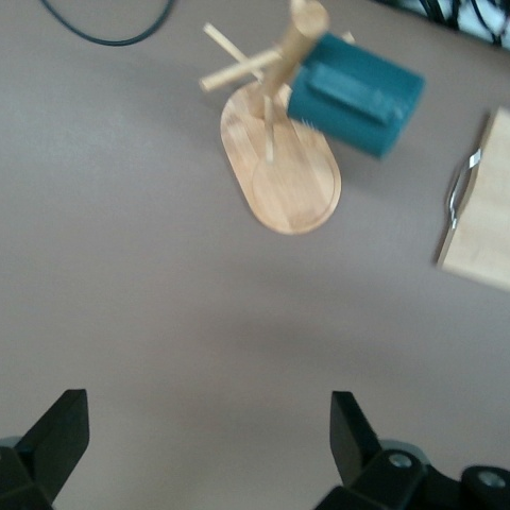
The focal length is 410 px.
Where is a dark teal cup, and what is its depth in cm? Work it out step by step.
Location: (353, 96)
Opposite edges: (299, 70), (407, 121)
Size in the image = √((407 − 299)² + (121 − 70)²) = 119 px
True size ≈ 9.8 cm
Depth = focal length × true size / size in the image = 410 × 9.8 / 119 = 33.8 cm
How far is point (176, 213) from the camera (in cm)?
58.4
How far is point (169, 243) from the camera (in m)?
0.59
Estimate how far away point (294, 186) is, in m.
0.58
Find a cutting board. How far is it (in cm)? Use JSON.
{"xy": [499, 204], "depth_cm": 60.8}
